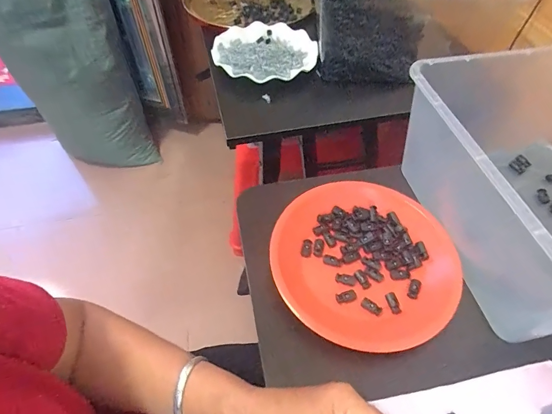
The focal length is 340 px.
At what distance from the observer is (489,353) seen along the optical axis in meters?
0.33

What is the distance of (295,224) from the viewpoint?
395 mm

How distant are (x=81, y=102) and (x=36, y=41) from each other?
0.27 m

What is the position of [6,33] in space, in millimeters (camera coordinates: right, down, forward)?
(-832, -536, 1056)

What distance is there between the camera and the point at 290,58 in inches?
23.44

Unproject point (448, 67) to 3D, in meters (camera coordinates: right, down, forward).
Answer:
(0.197, -0.159, 0.389)

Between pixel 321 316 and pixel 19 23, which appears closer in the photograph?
pixel 321 316

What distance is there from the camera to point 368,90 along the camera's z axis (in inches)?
24.18

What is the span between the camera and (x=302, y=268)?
0.37m

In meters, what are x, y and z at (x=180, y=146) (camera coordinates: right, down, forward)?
(-0.438, -0.276, 1.572)

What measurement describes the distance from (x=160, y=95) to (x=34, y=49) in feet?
1.61

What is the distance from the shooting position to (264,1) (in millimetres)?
789

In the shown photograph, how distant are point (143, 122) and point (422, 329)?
140.2cm

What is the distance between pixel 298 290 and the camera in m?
0.34

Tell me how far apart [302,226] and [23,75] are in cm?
136.9

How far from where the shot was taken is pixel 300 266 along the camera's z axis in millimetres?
370

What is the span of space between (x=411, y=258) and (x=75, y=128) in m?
1.52

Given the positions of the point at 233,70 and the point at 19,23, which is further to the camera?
the point at 19,23

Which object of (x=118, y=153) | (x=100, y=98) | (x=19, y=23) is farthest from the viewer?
(x=118, y=153)

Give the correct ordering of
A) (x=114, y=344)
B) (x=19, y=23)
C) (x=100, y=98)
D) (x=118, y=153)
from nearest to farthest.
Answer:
1. (x=114, y=344)
2. (x=19, y=23)
3. (x=100, y=98)
4. (x=118, y=153)

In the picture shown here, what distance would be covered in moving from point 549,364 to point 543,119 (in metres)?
0.35

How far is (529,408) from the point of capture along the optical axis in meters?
0.30

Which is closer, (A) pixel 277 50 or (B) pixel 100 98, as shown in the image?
(A) pixel 277 50
